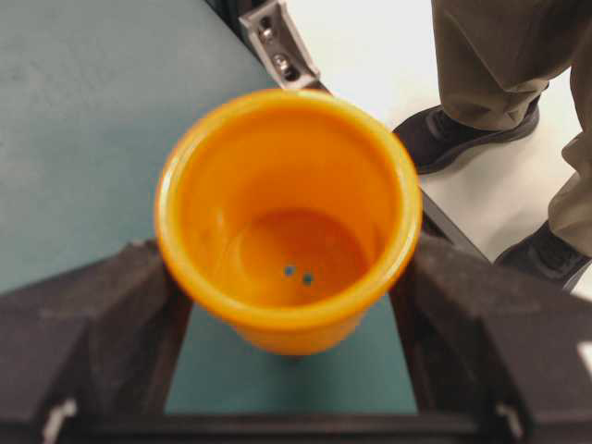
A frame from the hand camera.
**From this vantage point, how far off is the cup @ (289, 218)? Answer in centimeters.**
17 cm.

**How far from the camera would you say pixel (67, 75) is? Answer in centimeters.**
24 cm.

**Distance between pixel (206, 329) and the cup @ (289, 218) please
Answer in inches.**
2 in.

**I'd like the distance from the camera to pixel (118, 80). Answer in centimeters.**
24 cm.

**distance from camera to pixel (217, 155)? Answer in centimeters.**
14 cm.

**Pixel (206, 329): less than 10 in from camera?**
Yes.

